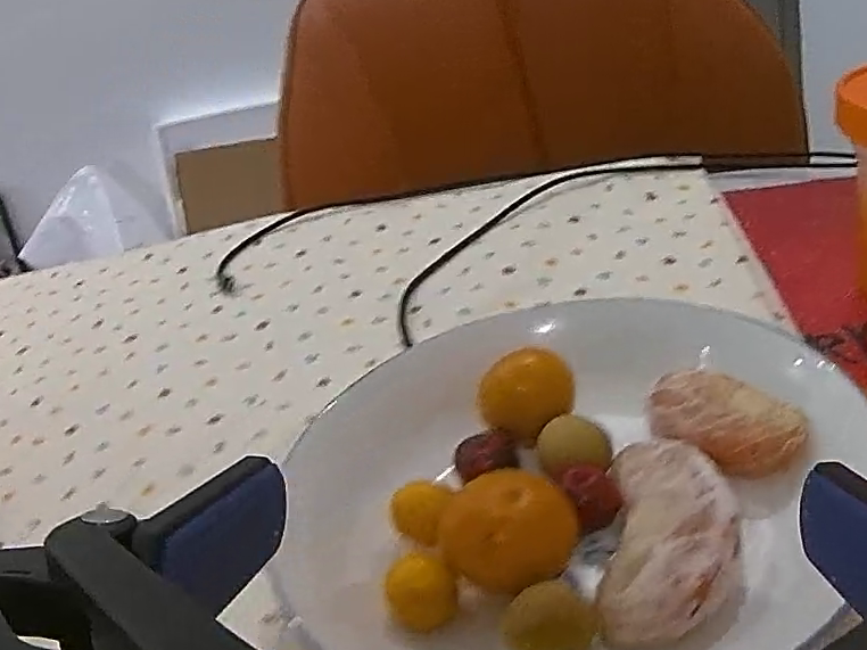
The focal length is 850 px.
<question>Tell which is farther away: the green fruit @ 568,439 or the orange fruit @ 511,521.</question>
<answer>the green fruit</answer>
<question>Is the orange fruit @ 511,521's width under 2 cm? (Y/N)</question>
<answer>N</answer>
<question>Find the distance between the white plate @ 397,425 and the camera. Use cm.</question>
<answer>32.3 cm</answer>
